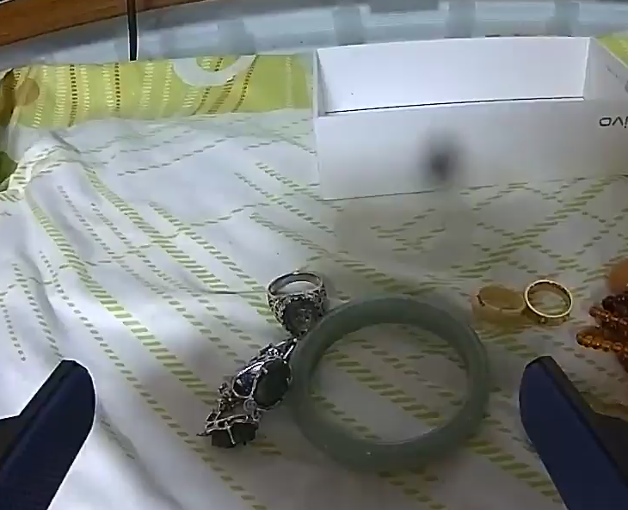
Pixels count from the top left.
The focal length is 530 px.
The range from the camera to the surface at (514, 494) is 14.6 centimeters.
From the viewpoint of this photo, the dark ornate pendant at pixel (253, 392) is 18.3 centimeters away.
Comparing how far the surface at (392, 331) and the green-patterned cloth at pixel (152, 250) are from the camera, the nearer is the surface at (392, 331).
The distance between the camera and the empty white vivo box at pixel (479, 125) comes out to 23.6 centimeters.
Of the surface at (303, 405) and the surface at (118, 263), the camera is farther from the surface at (118, 263).
